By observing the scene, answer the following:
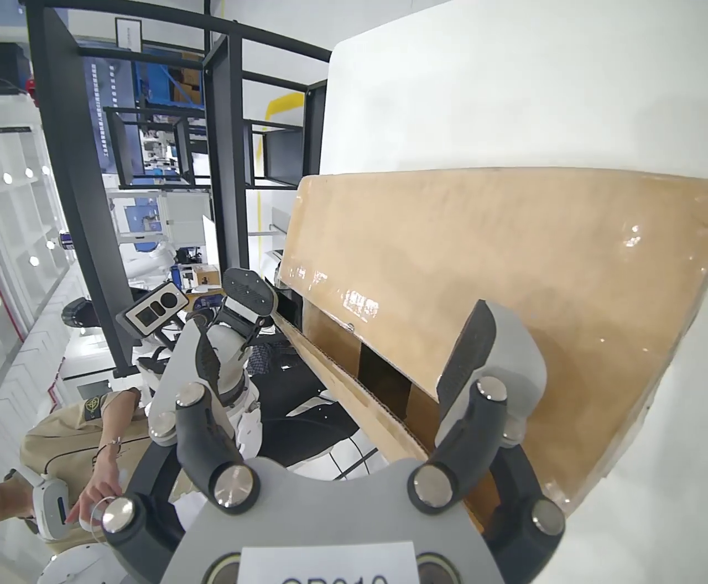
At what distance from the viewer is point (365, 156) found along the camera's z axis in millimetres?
451

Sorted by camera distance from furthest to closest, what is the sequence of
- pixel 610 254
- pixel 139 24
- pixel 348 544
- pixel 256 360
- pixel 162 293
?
pixel 139 24
pixel 256 360
pixel 162 293
pixel 610 254
pixel 348 544

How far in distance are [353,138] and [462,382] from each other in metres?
0.496

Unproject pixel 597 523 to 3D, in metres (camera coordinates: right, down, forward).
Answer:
(0.249, 0.231, 0.246)

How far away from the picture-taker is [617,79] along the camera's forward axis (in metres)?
0.180

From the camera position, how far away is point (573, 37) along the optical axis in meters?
0.196

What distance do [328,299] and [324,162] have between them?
0.428 m

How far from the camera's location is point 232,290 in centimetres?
27.0

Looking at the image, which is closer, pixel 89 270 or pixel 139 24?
pixel 89 270

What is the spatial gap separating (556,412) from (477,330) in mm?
48

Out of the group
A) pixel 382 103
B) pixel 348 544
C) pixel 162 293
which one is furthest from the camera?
pixel 382 103

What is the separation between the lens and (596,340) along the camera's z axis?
0.098m

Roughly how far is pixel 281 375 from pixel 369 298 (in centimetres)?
90.4

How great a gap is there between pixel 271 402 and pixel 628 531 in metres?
0.884

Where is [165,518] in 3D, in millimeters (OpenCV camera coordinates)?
(-48, 57, 66)

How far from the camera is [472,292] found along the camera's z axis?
12.7 centimetres

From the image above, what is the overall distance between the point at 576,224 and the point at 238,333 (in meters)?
0.284

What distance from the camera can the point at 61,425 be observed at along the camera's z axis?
2.513 ft

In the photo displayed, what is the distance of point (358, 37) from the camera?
0.410 m

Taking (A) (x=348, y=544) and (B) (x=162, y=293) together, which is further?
(B) (x=162, y=293)

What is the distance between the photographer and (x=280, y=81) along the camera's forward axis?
0.826m

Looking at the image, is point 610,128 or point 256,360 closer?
point 610,128

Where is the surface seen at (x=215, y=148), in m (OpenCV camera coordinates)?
(-0.401, -0.433, 0.768)
